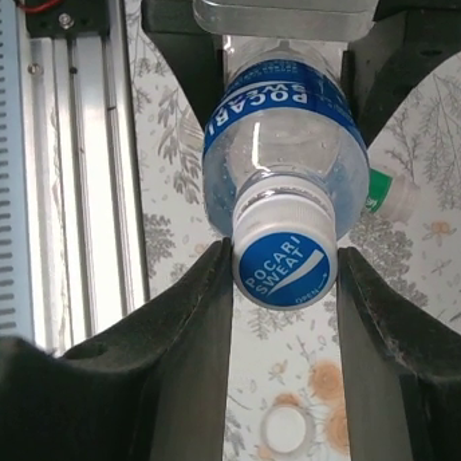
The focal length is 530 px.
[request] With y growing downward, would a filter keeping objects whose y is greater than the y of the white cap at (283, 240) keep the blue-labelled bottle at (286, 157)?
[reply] no
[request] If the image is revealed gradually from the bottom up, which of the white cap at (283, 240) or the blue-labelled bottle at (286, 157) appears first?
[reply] the white cap
